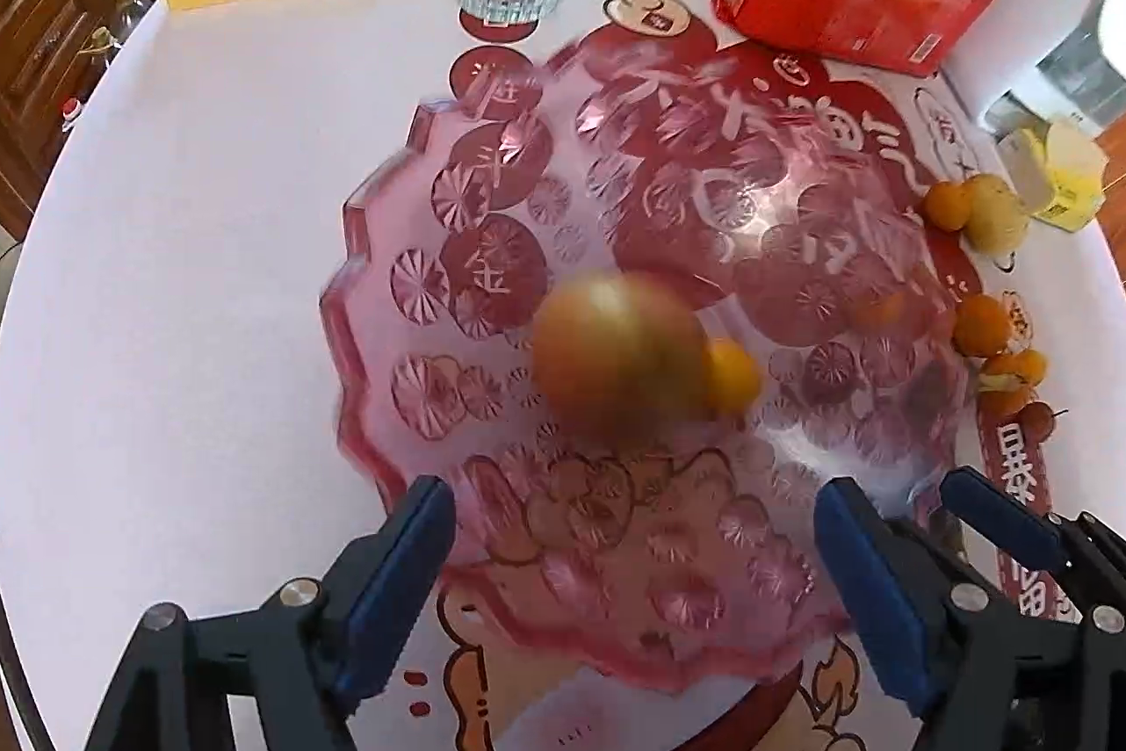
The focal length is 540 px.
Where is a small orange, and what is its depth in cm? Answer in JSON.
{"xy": [736, 379], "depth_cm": 24.1}
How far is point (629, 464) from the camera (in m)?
0.238
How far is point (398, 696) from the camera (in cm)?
17.4
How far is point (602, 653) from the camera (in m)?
0.146
